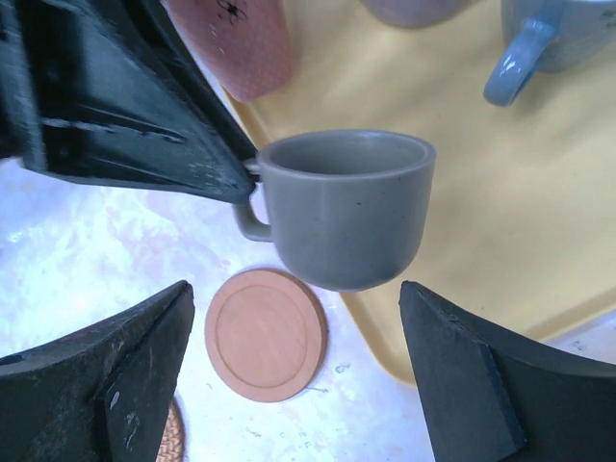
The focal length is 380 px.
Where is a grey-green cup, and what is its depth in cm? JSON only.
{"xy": [347, 192], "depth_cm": 11.8}
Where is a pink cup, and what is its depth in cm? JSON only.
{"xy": [241, 38], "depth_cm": 20.8}
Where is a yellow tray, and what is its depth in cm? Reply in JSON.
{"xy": [518, 245], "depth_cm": 21.3}
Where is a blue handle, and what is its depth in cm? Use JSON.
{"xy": [516, 66], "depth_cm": 15.6}
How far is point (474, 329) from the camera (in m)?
0.093
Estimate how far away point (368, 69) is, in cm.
24.6
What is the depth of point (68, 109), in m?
0.137
